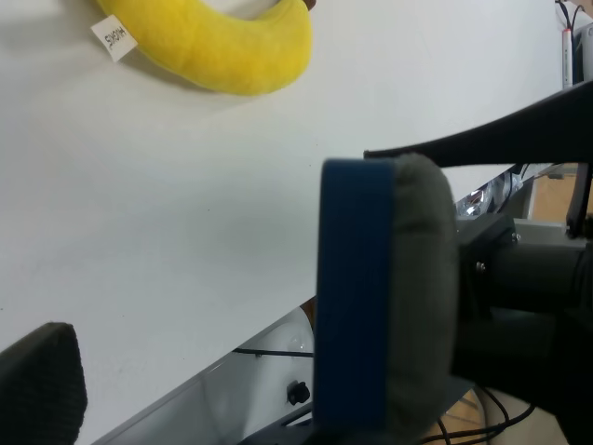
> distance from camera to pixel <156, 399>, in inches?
About 15.3 in.
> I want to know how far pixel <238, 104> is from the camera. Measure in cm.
About 41.4 cm.
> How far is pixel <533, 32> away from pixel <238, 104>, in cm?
About 49.9 cm.
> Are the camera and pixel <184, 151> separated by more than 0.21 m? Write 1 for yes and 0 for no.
1
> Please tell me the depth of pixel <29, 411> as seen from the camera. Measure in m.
About 0.099 m.
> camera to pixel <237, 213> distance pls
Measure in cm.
About 42.1 cm.
